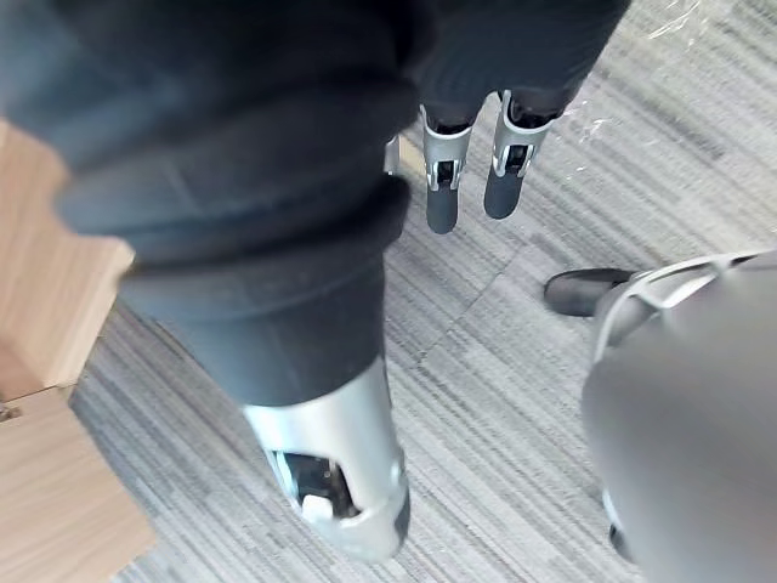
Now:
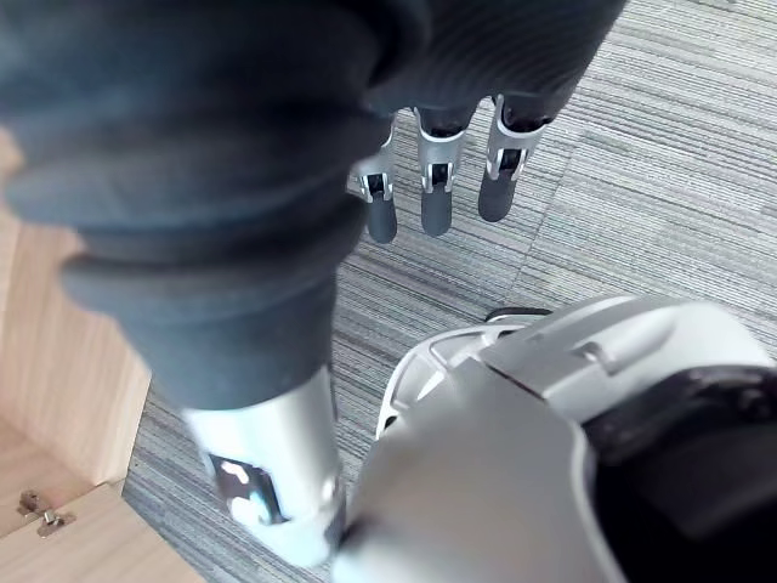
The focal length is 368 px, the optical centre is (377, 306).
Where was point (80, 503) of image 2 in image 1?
[29, 401]
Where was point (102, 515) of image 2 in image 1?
[46, 416]
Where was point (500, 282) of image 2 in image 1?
[429, 334]
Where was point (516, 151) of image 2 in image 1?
on the gripper
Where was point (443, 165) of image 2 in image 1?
on the gripper
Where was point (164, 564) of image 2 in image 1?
[92, 469]
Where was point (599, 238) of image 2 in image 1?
[521, 327]
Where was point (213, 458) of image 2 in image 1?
on the gripper
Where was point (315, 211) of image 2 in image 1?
on the gripper
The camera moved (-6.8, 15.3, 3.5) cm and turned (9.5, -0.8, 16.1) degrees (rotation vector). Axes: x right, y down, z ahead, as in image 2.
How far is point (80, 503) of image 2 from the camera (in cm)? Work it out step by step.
In image 1: (29, 401)
Lens distortion: small
With the camera's turn undone = (29, 401) rotated by (-9.5, 0.8, -16.1) degrees = (62, 569)
Shift in y = 569 − 503 = 66 px
Pixels from centre = 569 − 306 = 263 px
Depth = (focal length × move down − pixels from centre × move ahead) / shift = (368 × 15.3 − 263 × 3.5) / 66 = (5630.4 − 920.5) / 66 = 4709.9 / 66 = 71.4 cm
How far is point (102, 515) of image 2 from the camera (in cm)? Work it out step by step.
In image 1: (46, 416)
Lens distortion: small
With the camera's turn undone = (46, 416) rotated by (-9.5, 0.8, -16.1) degrees = (82, 581)
Shift in y = 581 − 515 = 66 px
Pixels from centre = 581 − 306 = 275 px
Depth = (focal length × move down − pixels from centre × move ahead) / shift = (368 × 15.3 − 275 × 3.5) / 66 = (5630.4 − 962.5) / 66 = 4667.9 / 66 = 70.7 cm
